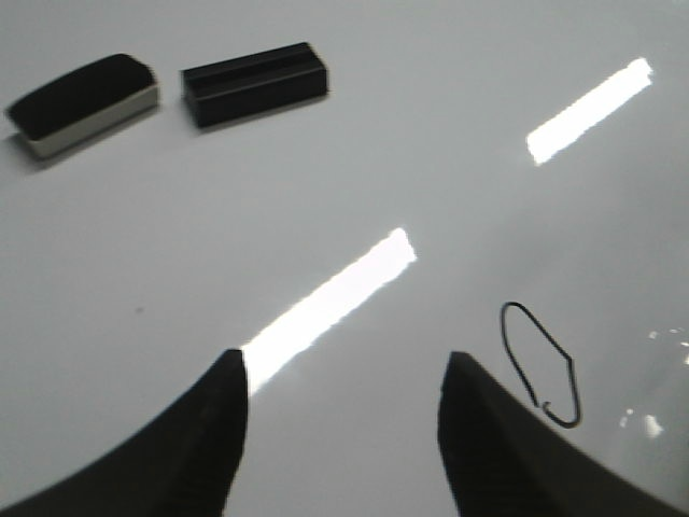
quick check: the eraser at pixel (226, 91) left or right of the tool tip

left

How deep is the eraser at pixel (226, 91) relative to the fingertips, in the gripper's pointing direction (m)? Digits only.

0.372

